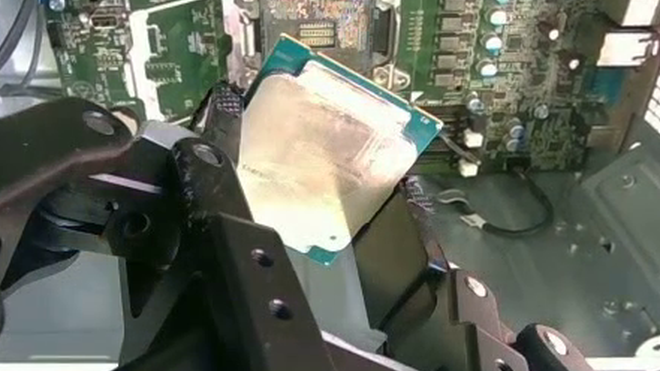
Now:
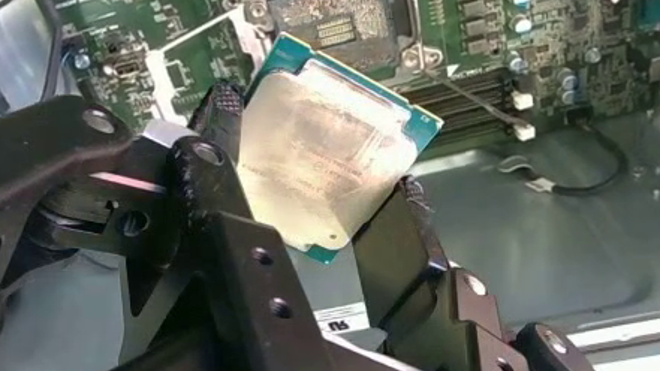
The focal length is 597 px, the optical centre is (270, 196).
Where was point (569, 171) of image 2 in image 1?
[500, 213]
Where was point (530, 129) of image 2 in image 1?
[474, 166]
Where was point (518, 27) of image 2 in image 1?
[483, 70]
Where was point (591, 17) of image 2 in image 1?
[548, 76]
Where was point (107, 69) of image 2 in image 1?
[82, 17]
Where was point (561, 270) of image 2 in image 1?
hidden
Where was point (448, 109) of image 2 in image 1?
hidden
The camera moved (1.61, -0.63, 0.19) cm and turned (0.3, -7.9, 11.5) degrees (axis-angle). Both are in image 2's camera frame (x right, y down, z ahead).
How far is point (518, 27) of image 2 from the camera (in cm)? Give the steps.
In image 1: (483, 70)
Lens distortion: small
Corrected for the turn = (483, 70) rotated by (-0.3, 7.9, -11.5) degrees = (549, 15)
Disparity in x = 549 − 518 = 31 px
Pixels from centre = 549 − 270 = 279 px
Depth = (focal length × move right − pixels from centre × move ahead) / disparity = (597 × 1.61 − 279 × 0.19) / 31 = (961.17 − 53.01) / 31 = 908.16 / 31 = 29.3 cm
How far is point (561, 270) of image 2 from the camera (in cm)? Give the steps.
In image 1: hidden, so can't triangulate
Depth ≈ 26.2 cm
